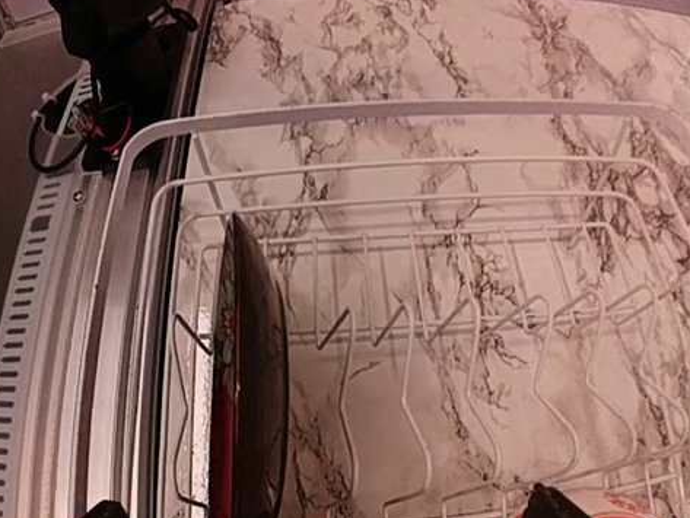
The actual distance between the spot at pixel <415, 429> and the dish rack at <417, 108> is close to 17.3 cm.
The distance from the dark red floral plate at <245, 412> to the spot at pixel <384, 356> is 17.1 cm.
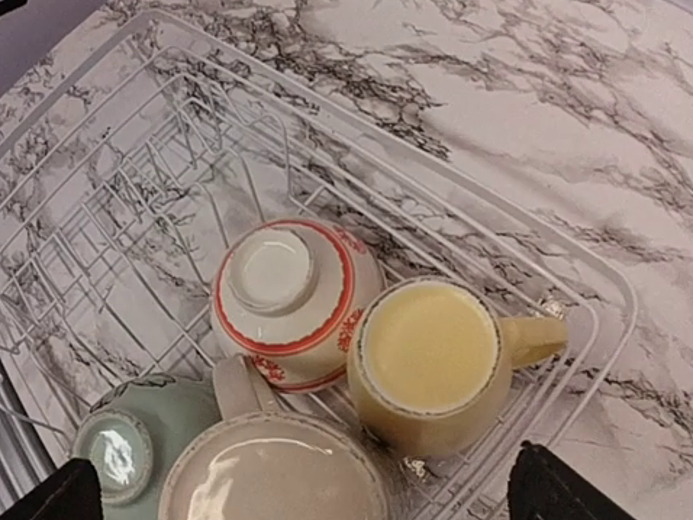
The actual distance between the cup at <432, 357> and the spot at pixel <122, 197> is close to 34.1 cm.
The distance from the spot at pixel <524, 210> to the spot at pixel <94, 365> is 34.1 cm.
